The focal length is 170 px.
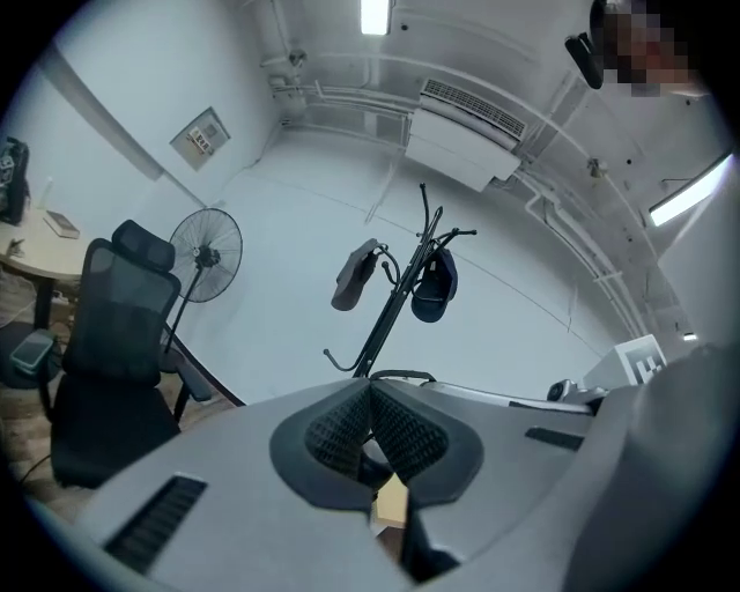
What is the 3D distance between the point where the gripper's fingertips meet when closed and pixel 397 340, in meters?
1.35

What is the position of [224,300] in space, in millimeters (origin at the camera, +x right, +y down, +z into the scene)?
(-1403, 58, 1424)

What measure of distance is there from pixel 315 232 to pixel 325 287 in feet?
1.80

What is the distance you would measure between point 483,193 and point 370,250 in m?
2.02

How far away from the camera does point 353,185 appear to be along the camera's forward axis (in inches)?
65.94

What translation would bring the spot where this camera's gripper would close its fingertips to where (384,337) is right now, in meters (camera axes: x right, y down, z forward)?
(0.043, 0.088, 0.452)

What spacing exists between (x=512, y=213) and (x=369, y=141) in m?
1.98

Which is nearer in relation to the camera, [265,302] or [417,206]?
[265,302]

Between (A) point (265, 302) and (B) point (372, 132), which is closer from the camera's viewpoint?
(A) point (265, 302)

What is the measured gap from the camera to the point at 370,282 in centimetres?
146.9

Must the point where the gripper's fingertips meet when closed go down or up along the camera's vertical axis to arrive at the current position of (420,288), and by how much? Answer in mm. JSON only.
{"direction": "up", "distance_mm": 74}

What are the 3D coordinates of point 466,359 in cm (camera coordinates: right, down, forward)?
(86.6, 57.7, 138.3)

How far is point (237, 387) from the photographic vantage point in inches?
50.57

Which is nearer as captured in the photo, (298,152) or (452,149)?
(452,149)

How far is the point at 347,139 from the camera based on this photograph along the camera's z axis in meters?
1.80

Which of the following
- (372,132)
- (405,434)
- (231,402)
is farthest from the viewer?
(372,132)

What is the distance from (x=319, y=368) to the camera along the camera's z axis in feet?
4.38

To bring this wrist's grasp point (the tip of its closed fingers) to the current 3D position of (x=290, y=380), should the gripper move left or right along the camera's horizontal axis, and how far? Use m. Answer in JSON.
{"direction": "left", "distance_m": 0.662}

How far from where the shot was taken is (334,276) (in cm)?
147.9

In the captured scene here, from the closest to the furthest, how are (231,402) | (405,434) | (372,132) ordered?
1. (405,434)
2. (231,402)
3. (372,132)

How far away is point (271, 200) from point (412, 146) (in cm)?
158.7

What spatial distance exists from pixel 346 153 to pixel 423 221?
128.2 centimetres

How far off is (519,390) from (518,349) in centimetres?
43.2

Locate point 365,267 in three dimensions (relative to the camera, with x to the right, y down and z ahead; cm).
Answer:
(-1.2, -10.8, 70.1)

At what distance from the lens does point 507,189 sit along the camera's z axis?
165.9 cm

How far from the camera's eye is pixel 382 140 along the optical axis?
5.567 feet

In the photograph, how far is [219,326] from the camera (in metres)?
1.38
